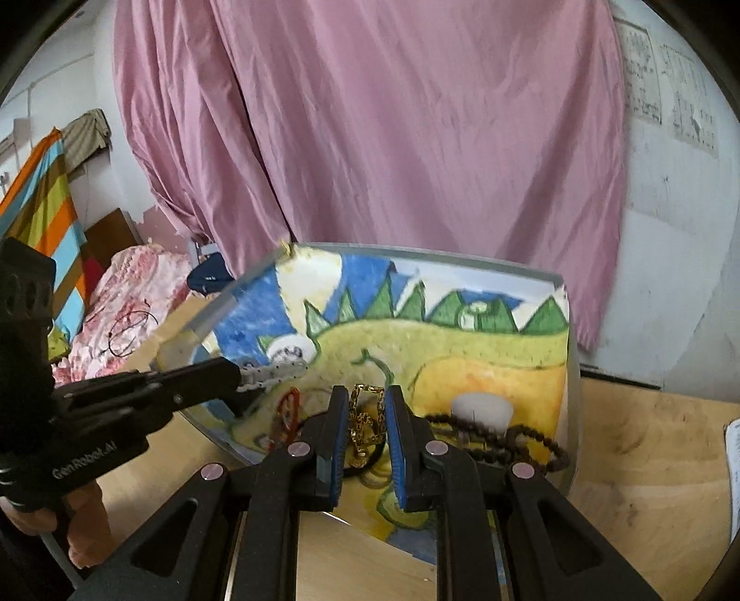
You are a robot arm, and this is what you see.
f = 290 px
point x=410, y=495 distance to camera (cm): 7
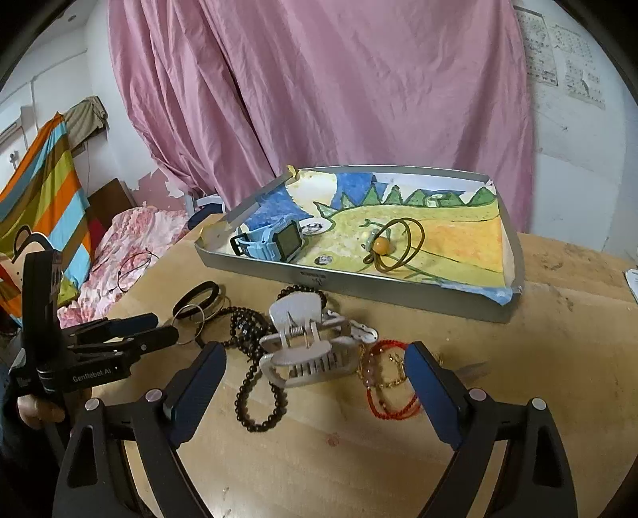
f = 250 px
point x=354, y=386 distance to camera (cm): 15
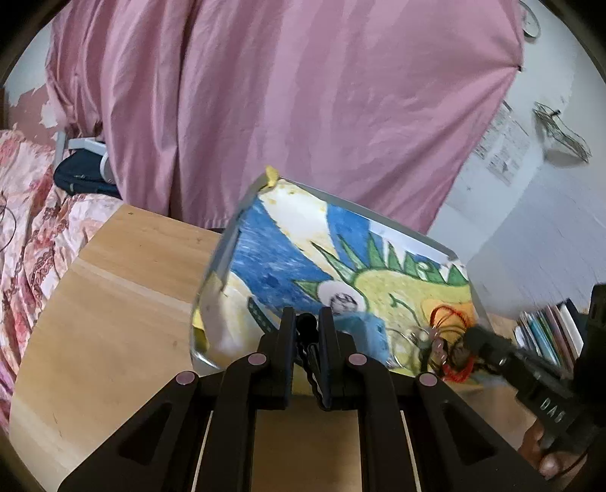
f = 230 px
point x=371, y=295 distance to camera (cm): 25
